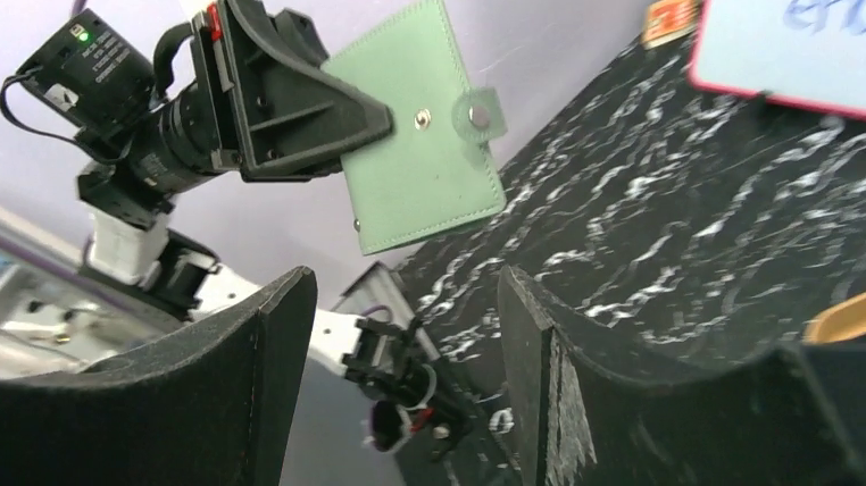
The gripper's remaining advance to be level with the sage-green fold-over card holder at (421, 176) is 7.5 centimeters.
